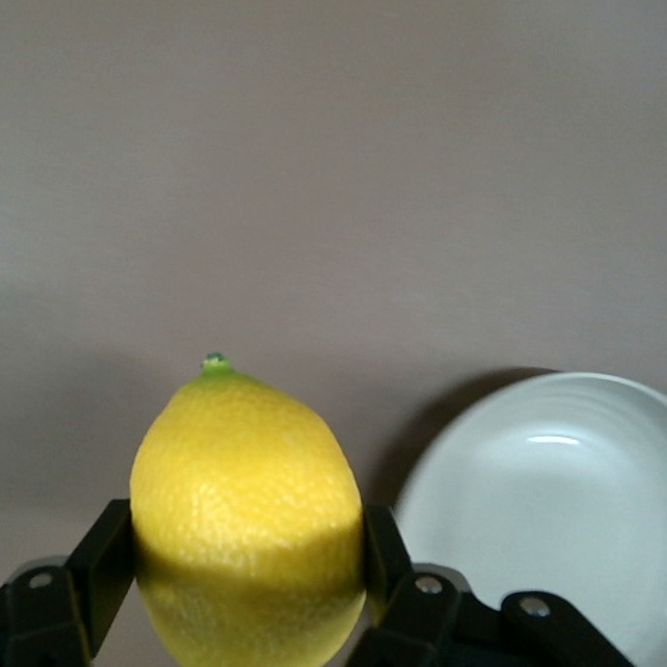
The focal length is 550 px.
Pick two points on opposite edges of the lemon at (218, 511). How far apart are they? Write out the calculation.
Real size ≈ 5.7 cm
Opposite edges: (132, 514), (362, 507)
Size in the image = √((362 − 132)² + (514 − 507)²) = 230 px
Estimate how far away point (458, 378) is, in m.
0.278
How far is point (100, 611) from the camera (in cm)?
12.5
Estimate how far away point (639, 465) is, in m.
0.276
